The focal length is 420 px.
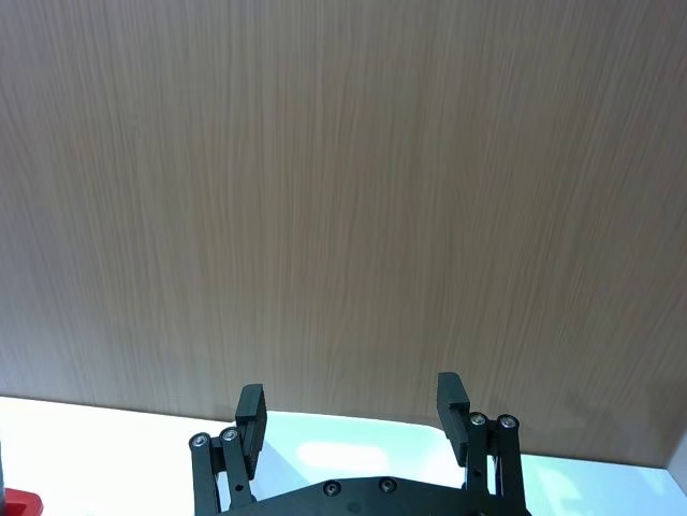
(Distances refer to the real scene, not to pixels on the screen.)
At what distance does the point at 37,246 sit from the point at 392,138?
364mm

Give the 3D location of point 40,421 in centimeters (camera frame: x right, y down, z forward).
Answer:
(-34.1, 18.5, 47.3)

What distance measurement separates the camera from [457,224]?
367 millimetres

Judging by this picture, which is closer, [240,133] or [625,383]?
[240,133]

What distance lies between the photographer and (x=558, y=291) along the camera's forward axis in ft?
1.256

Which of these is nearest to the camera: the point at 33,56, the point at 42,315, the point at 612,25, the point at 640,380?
the point at 612,25

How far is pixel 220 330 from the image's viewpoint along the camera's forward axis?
1.445 ft

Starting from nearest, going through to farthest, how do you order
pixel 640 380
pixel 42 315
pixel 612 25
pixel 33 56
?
pixel 612 25
pixel 33 56
pixel 640 380
pixel 42 315

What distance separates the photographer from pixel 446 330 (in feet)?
1.355

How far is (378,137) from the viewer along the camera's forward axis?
0.343 meters

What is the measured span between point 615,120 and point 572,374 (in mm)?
244

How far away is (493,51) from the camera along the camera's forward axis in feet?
1.013

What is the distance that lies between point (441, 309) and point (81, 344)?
15.47 inches

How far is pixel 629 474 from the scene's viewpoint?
446 mm

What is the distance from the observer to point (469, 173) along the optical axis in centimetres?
34.8

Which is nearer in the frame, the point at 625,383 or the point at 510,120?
the point at 510,120

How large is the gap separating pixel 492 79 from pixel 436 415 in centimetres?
33.9

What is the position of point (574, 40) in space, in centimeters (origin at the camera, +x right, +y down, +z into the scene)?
(16.7, -15.6, 30.0)

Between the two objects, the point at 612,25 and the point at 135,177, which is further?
the point at 135,177

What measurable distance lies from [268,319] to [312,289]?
59mm

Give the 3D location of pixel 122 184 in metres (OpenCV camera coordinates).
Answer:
(-0.200, -0.068, 0.383)

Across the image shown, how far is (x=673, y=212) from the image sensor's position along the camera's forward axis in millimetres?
343

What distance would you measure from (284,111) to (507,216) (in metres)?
0.206
